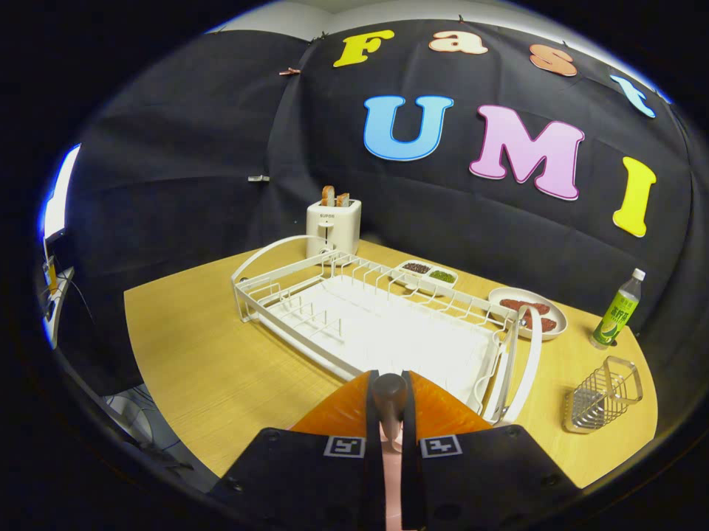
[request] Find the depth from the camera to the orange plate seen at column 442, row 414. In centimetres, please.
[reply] 8.2 centimetres
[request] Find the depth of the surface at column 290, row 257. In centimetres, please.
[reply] 62.1 centimetres
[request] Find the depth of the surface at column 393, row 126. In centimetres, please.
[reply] 64.1 centimetres
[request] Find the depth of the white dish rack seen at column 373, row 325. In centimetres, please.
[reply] 36.2 centimetres
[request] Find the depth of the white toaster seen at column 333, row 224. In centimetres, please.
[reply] 50.9 centimetres
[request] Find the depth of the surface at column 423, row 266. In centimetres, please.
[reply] 59.2 centimetres
